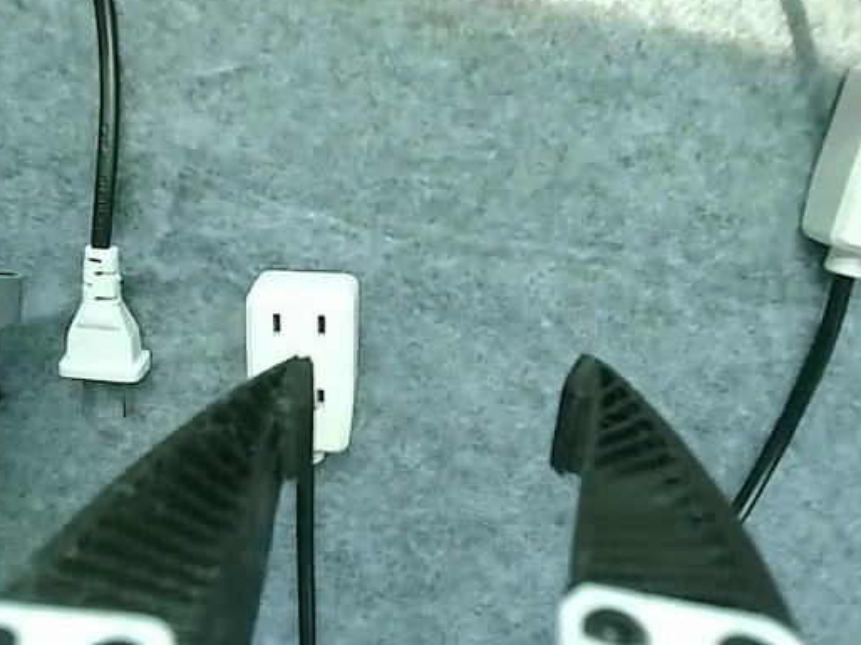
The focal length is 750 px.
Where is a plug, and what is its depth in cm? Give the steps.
Pixel: (106, 352)
Opposite edges: (102, 381), (116, 246)
Span in pixels = sqrt((116 - 102)^2 + (381 - 246)^2) = 136 px
True span ≈ 3.9 cm
Depth = focal length * true span / span in pixels = 750 * 3.9 / 136 = 21.5 cm
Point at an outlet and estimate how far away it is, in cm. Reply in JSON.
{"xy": [299, 310], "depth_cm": 20.3}
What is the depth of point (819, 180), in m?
0.213
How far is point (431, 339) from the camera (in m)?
0.226
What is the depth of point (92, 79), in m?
0.215
